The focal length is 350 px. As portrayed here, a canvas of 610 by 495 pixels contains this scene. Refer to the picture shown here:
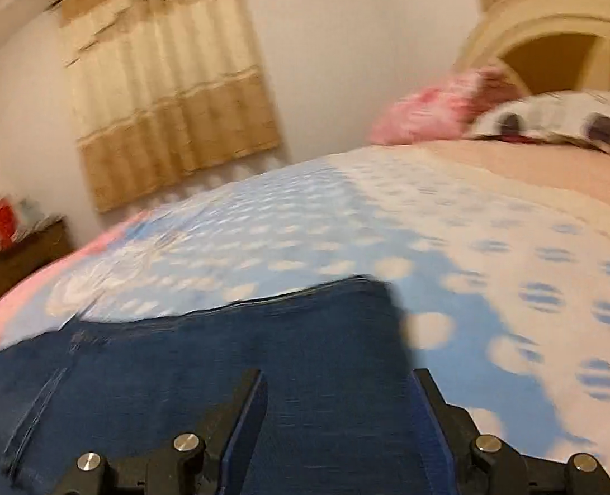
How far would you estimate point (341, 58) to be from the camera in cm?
219.3

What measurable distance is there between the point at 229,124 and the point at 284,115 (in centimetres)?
38.8

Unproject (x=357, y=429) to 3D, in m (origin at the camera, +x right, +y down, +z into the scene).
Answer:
(0.025, 0.090, 0.153)

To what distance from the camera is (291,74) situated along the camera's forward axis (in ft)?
7.276

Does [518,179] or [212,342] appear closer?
[212,342]

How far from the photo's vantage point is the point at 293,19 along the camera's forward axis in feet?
6.836

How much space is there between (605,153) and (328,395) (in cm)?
74.4

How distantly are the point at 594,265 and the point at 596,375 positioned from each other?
13.6cm

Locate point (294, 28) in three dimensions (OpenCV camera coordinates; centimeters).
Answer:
(-10.8, -158.1, 210.5)

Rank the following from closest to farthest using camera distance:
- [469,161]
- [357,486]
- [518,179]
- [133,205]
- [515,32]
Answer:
1. [357,486]
2. [518,179]
3. [469,161]
4. [515,32]
5. [133,205]

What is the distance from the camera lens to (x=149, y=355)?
0.874ft

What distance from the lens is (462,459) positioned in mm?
62

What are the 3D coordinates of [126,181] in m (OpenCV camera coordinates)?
(-1.321, -0.518, 2.273)

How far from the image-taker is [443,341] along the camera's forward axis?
201 millimetres

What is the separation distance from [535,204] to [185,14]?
2593 mm

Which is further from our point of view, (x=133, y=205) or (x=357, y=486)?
(x=133, y=205)

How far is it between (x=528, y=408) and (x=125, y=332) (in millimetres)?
351

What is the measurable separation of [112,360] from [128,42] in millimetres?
2644

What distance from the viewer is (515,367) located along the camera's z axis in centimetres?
16.2

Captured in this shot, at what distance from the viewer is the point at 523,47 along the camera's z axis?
0.956 meters

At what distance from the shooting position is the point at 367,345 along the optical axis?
0.700ft

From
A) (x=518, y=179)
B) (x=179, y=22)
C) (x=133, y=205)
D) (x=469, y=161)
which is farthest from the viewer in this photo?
(x=133, y=205)

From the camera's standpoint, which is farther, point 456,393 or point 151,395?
point 151,395
